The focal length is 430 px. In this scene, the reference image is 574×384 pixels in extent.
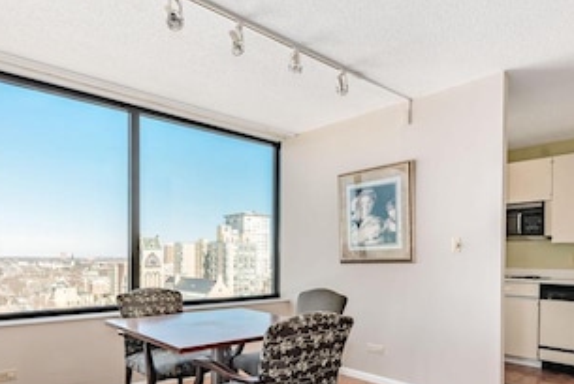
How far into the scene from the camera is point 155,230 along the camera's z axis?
4.18 m

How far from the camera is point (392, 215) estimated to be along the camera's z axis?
150 inches

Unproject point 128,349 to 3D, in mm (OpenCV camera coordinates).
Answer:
(-1104, 1148, 3075)

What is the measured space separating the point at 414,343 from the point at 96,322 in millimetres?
2658

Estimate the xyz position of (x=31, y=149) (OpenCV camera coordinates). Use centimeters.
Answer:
(-193, -27, 369)

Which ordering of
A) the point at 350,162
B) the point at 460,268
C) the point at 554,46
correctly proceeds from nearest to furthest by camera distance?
the point at 554,46
the point at 460,268
the point at 350,162

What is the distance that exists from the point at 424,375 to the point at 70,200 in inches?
130

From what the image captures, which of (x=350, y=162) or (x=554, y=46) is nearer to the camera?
(x=554, y=46)

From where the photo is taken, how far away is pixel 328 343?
6.50 ft

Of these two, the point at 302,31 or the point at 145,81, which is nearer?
the point at 302,31

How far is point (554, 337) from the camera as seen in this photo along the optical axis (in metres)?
3.96

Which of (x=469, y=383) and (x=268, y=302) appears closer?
(x=469, y=383)

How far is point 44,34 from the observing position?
10.1ft

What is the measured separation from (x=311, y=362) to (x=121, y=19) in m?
2.24

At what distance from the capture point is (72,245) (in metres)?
3.73

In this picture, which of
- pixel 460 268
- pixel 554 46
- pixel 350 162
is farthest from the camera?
pixel 350 162

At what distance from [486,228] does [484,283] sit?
0.42 metres

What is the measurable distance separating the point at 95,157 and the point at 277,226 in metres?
2.03

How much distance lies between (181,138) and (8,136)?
1408mm

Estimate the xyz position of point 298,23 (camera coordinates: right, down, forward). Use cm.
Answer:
(10, -95, 274)

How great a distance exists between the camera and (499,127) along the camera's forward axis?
315 cm

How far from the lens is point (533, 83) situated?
3361mm

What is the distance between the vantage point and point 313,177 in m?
4.76
